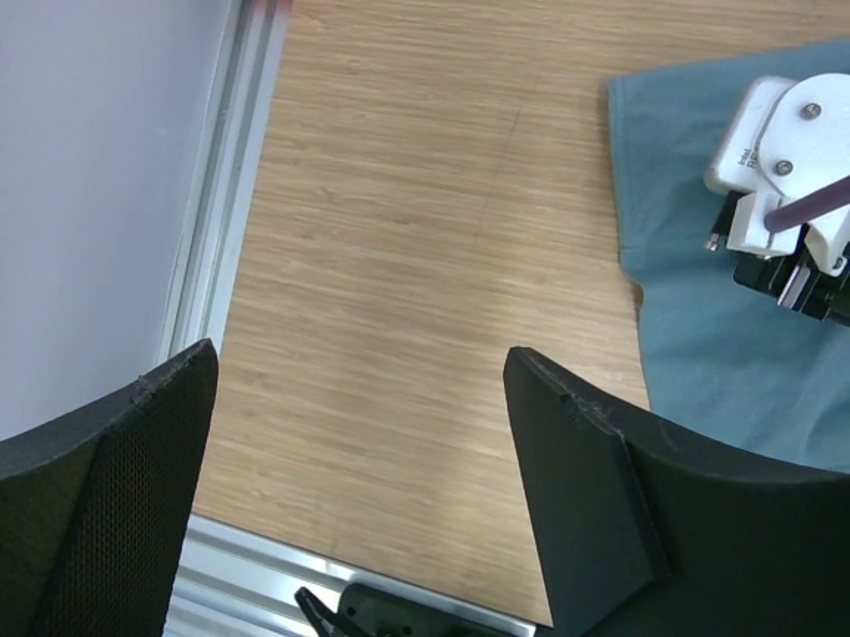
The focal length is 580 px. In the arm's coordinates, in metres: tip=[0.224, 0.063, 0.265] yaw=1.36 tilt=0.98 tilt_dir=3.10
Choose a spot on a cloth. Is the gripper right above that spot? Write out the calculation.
Cloth: at (747, 371)
Where the gripper would land: (455, 341)
Gap right in the picture ≈ 0.179 m
Gap up in the picture ≈ -0.018 m
Picture right, in the arm's axes = (cos(yaw), sin(yaw)) = (cos(1.36), sin(1.36)) = (0.209, 0.978)
Picture up, in the arm's axes = (-sin(yaw), cos(yaw)) = (-0.978, 0.209)
Move = gap right × picture right + gap up × picture up = 0.179 × (0.209, 0.978) + (-0.018) × (-0.978, 0.209) = (0.055, 0.171) m
Target = tip + move = (0.224, 0.063) + (0.055, 0.171) = (0.279, 0.234) m
Distance to move = √(0.055² + 0.171²) = 0.180 m
Lined up (within 0.02 m)? 0.180 ≥ 0.02, so no
